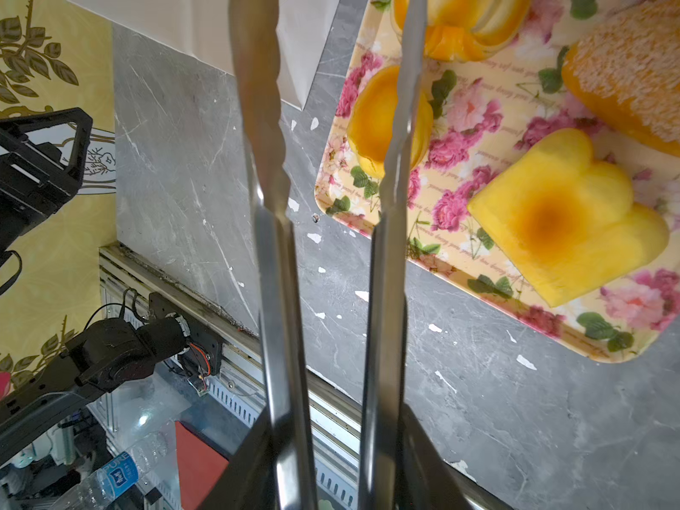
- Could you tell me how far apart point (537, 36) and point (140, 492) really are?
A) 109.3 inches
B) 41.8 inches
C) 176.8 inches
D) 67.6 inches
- B
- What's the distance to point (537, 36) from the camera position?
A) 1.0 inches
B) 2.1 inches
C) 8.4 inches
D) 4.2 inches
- C
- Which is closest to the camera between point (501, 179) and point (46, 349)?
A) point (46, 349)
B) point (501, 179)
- B
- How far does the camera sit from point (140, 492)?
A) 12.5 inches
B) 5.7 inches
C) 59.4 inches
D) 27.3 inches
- D
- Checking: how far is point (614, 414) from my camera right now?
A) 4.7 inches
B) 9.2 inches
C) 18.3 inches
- B
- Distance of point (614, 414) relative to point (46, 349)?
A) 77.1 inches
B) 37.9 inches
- B
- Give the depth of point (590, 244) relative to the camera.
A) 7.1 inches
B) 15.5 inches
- A
